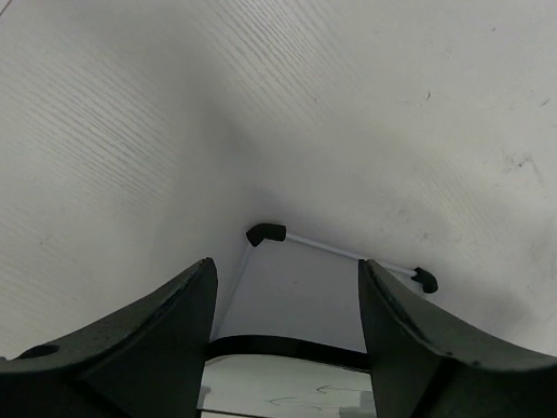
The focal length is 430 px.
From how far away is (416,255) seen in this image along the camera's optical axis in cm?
31.3

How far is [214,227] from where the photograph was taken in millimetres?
274

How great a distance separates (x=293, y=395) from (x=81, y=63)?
0.197m

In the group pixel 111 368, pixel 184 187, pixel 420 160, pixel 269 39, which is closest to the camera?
pixel 111 368

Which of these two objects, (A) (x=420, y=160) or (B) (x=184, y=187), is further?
(A) (x=420, y=160)

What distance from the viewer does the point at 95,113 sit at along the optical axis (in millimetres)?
234

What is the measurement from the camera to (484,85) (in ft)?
0.875

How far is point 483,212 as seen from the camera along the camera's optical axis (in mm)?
308

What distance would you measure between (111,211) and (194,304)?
0.159m

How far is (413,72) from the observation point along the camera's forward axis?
255 mm

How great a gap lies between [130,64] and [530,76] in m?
0.247

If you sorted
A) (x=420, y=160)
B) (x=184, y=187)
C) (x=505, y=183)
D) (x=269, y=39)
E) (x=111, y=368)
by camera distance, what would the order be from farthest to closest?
1. (x=505, y=183)
2. (x=420, y=160)
3. (x=184, y=187)
4. (x=269, y=39)
5. (x=111, y=368)

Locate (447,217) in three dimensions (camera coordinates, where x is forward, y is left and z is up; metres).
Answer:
(0.304, -0.124, -0.006)

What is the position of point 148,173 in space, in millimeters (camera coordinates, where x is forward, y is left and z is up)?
(252, 75, 21)

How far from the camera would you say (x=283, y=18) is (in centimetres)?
23.1

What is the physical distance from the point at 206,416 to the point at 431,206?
24.0cm

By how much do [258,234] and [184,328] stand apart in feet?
0.567

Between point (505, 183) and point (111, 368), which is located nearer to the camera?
point (111, 368)

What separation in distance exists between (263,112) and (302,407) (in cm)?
17.0

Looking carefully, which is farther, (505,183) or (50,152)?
(505,183)

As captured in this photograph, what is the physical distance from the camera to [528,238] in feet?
1.072

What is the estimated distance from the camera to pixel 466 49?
255mm

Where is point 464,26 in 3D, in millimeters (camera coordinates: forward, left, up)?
(249, -111, 109)
